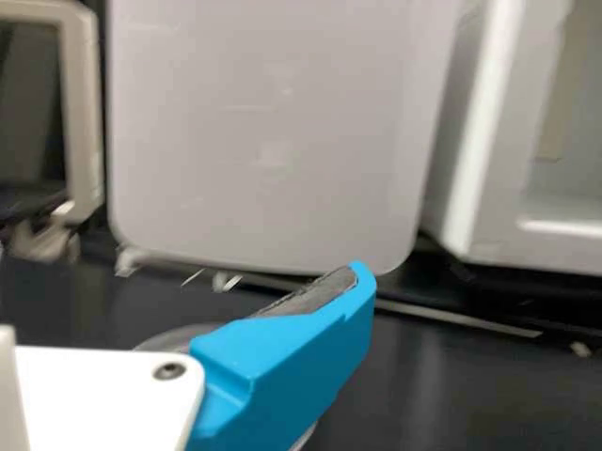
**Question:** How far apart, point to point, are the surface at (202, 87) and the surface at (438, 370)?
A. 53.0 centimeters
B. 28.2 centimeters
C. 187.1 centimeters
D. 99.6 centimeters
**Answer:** B

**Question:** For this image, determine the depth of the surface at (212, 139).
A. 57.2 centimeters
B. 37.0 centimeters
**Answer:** B

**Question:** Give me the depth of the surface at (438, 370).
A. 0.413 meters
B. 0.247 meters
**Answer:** B

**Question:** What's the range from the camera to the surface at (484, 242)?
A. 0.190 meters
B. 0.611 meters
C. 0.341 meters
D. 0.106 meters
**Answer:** C

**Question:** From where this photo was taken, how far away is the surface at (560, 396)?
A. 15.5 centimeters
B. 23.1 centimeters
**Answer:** B

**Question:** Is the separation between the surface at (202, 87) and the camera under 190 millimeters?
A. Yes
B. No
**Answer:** B

